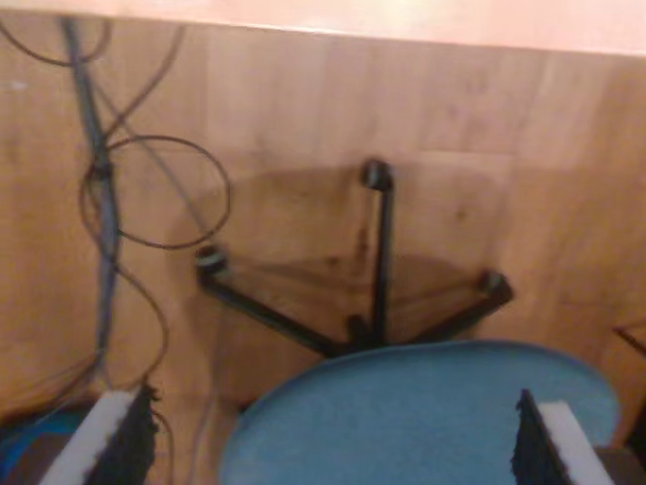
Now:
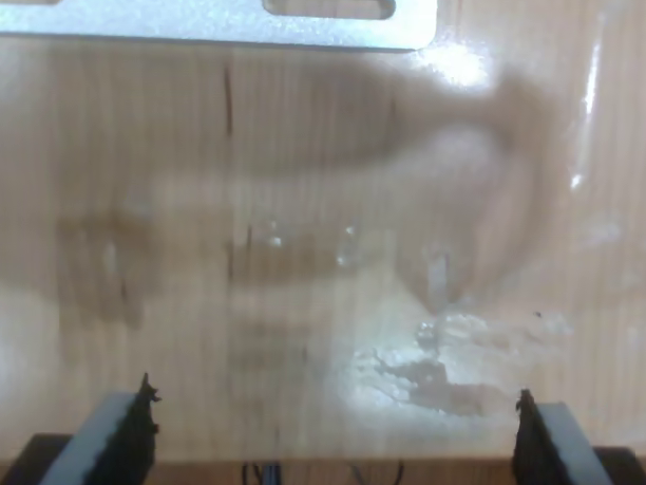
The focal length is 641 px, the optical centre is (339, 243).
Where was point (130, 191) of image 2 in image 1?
out of view
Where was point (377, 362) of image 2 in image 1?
out of view
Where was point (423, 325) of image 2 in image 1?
out of view
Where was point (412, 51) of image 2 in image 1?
out of view
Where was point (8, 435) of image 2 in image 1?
out of view
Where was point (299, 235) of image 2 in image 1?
out of view
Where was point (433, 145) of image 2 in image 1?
out of view
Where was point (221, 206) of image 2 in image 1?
out of view
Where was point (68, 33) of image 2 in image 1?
out of view
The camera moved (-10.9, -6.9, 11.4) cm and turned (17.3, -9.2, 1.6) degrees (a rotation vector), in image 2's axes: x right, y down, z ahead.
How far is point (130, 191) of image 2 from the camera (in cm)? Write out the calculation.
In image 1: out of view, so can't triangulate
Estimated depth ≈ 17.6 cm
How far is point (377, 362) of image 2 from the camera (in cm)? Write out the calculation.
In image 1: out of view, so can't triangulate
Estimated depth ≈ 19.5 cm
